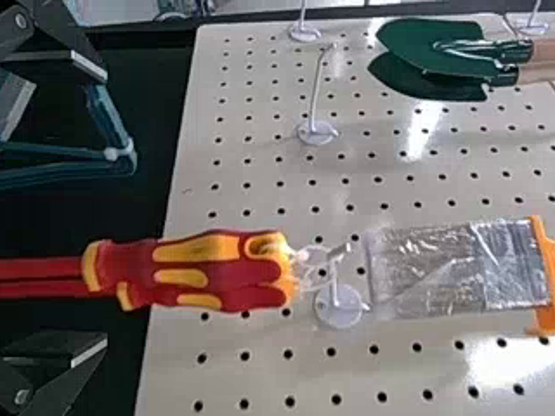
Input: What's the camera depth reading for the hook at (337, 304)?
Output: 10.4 inches
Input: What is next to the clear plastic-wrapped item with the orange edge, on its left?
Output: A white peg hook with the end of the red and yellow handled tool at it is just to its left.
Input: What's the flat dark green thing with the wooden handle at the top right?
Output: It looks like a garden trowel.
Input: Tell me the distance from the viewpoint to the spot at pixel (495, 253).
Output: 7.3 inches
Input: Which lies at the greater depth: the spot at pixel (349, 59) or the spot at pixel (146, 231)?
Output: The spot at pixel (349, 59)
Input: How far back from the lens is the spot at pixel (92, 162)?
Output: 10.6 inches
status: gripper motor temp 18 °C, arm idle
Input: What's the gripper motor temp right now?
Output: 18 °C
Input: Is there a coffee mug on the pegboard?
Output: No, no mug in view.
